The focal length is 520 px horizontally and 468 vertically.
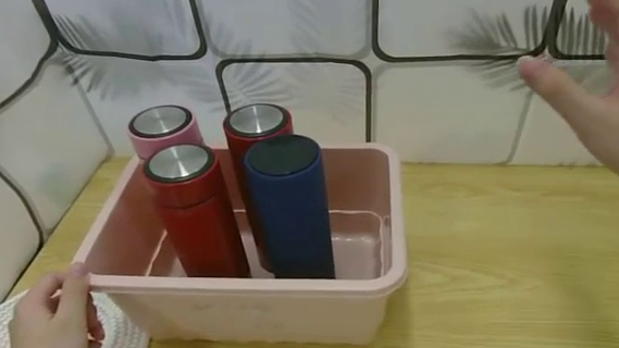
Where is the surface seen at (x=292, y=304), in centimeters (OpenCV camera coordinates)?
(-1.5, 12.7, 44.9)

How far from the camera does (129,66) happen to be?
678 mm

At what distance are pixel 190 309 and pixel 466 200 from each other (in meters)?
0.392

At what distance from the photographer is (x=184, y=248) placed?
0.478m

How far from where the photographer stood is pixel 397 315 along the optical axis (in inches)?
21.29

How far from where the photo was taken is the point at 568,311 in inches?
21.03

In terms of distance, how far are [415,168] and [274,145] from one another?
1.166 ft

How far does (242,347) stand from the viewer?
20.81 inches

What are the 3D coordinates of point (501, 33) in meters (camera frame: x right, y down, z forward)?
(0.212, -0.172, 0.583)

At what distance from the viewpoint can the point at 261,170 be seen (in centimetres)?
42.8

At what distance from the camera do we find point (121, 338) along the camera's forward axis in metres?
0.538

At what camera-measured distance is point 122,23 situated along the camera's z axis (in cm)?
62.5

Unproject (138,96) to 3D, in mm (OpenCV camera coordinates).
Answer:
(-228, -114, 714)

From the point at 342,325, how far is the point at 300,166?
168 millimetres

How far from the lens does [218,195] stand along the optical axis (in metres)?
0.461
